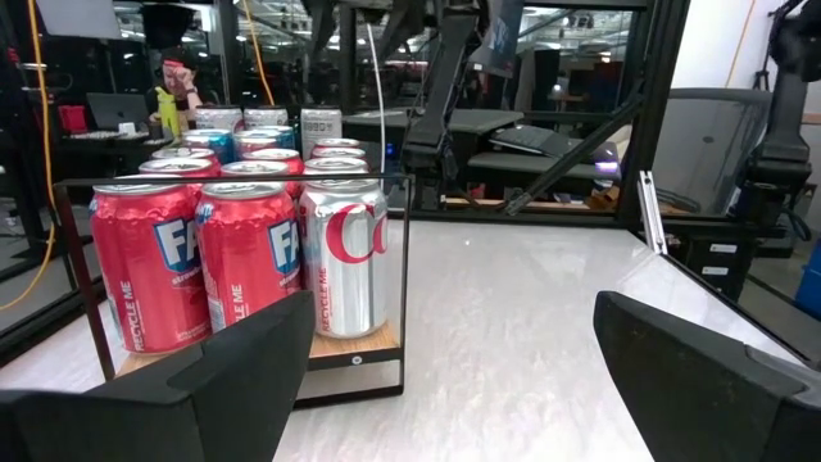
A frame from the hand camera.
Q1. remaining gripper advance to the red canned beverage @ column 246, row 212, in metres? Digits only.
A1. 0.152

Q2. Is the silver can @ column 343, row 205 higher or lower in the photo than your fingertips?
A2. higher

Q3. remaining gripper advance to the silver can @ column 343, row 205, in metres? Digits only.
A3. 0.175

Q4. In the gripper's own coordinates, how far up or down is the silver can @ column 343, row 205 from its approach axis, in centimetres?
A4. 2.2 down

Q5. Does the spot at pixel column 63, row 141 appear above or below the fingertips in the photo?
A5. above

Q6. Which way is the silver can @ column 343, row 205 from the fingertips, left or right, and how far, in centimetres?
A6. 5.9 to the left

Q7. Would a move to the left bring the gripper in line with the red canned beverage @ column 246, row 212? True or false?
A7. true

